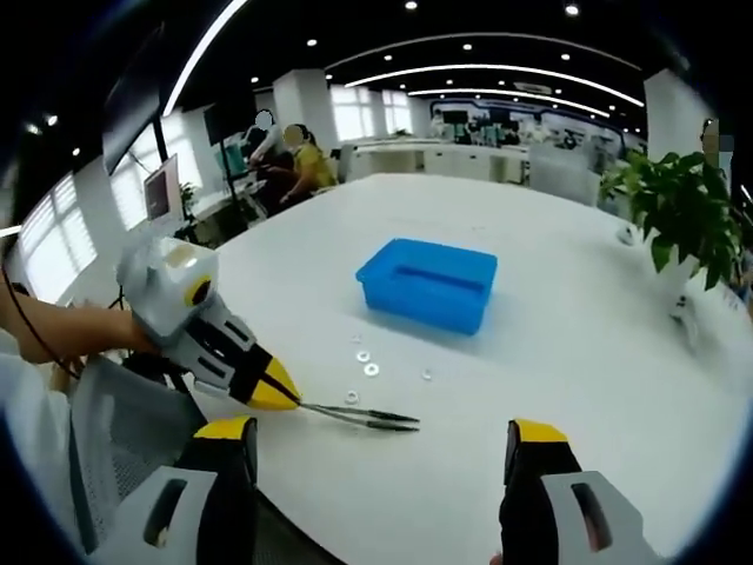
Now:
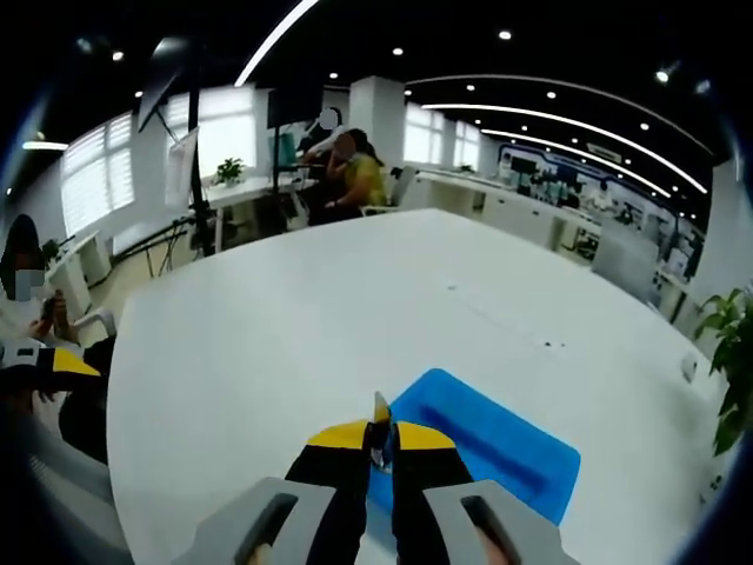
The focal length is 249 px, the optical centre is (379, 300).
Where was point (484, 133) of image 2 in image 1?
[411, 96]
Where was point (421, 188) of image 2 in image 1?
[363, 162]
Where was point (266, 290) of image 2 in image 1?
[272, 251]
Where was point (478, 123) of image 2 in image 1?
[403, 87]
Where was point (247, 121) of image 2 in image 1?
[184, 146]
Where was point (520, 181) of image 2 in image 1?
[456, 132]
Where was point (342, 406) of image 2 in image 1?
[349, 281]
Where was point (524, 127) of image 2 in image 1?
[449, 81]
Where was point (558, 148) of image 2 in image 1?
[487, 93]
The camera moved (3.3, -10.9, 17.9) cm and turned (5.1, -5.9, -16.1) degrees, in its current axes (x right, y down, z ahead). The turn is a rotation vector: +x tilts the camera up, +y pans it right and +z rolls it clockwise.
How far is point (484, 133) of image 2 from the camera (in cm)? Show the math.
Same point in image 1: (411, 96)
Lens distortion: too large to triangulate
Depth ≈ 490.0 cm
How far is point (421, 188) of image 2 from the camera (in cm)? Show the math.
Same point in image 1: (363, 162)
Lens distortion: too large to triangulate
Depth ≈ 276.9 cm
